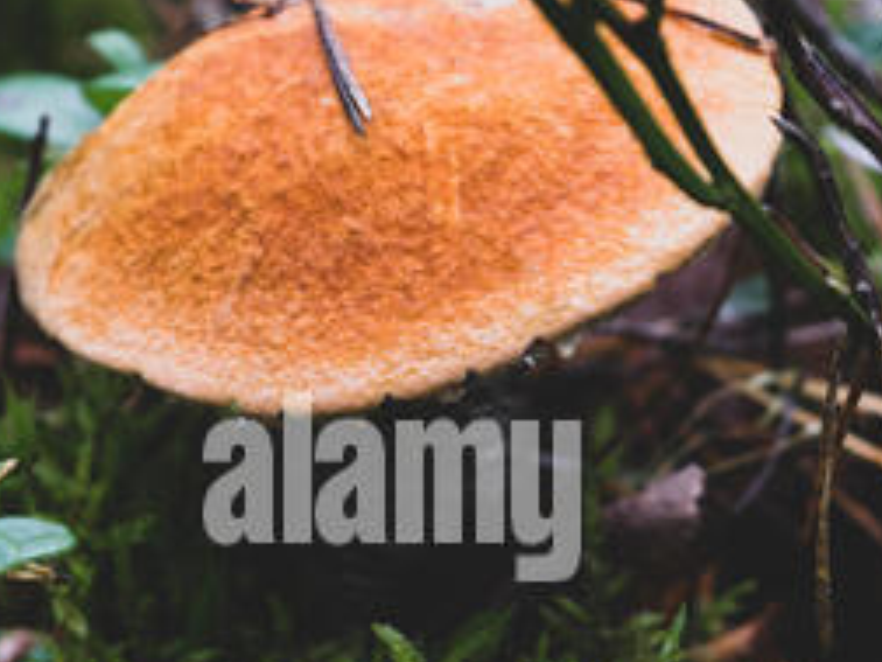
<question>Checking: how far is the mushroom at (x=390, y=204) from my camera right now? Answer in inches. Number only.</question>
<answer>8.1</answer>
